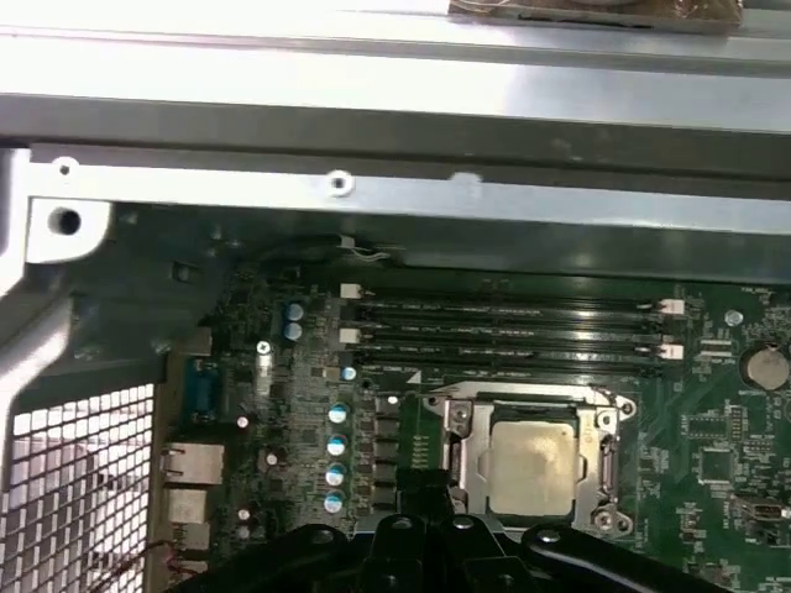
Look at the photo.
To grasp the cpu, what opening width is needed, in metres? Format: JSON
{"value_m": 0.041}
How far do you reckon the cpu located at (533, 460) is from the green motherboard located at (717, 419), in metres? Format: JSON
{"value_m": 0.095}
